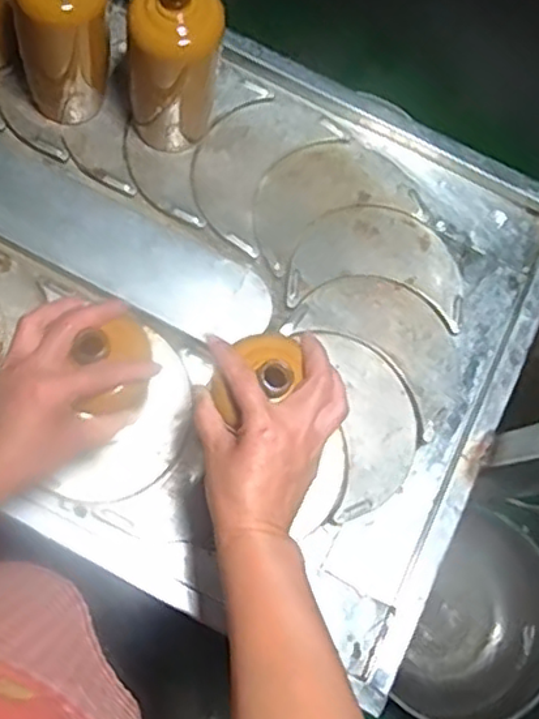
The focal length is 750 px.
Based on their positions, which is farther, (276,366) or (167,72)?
(167,72)

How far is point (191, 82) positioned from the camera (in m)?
0.695

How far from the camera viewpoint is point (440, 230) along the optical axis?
792mm

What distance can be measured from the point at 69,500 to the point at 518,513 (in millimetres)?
1196

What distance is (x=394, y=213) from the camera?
2.541 feet

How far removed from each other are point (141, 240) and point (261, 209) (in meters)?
0.131

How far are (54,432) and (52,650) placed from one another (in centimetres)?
21.3

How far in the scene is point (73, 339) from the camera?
1.652ft

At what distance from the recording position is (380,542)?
2.286 ft

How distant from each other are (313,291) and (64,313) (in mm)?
288

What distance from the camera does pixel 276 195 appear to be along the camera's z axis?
30.13 inches

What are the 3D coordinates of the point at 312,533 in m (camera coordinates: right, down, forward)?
(0.036, 0.158, 0.684)

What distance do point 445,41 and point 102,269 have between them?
4.263 feet

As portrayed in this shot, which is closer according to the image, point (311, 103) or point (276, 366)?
point (276, 366)

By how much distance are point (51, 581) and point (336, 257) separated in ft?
1.380

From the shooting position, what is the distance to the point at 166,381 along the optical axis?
691mm

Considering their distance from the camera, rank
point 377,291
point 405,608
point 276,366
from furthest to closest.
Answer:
1. point 377,291
2. point 405,608
3. point 276,366

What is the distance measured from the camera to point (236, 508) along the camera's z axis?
49.5 centimetres

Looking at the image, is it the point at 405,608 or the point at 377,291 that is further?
the point at 377,291

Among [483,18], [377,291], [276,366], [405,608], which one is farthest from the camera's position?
[483,18]

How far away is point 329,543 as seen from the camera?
2.252ft

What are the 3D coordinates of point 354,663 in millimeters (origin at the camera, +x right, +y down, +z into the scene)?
(71, 266, 662)

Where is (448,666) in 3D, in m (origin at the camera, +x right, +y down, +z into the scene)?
(0.287, 0.504, 1.261)
